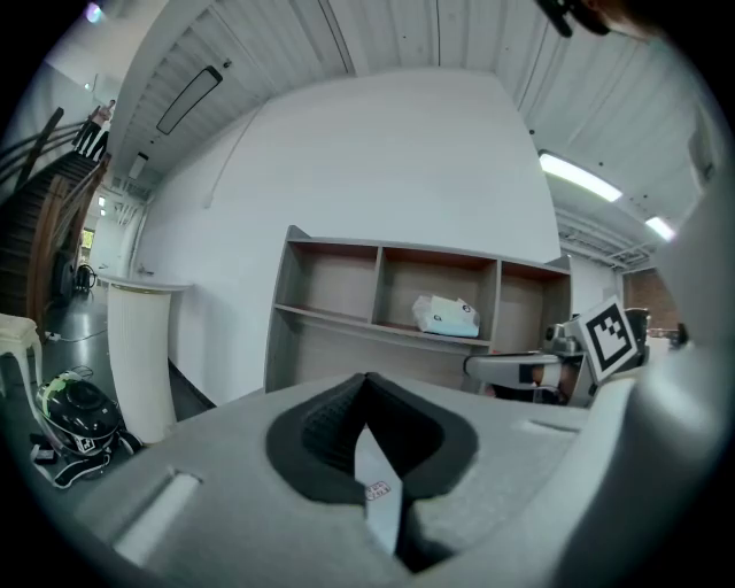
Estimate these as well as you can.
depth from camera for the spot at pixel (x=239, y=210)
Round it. Roughly 0.78 meters
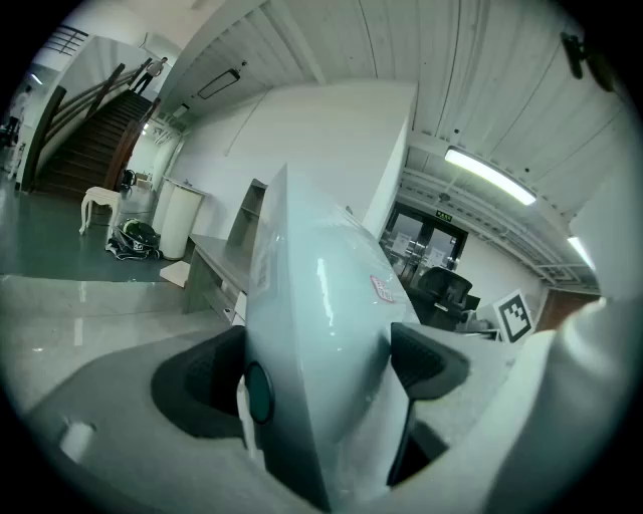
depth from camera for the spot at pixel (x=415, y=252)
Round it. Roughly 3.14 meters
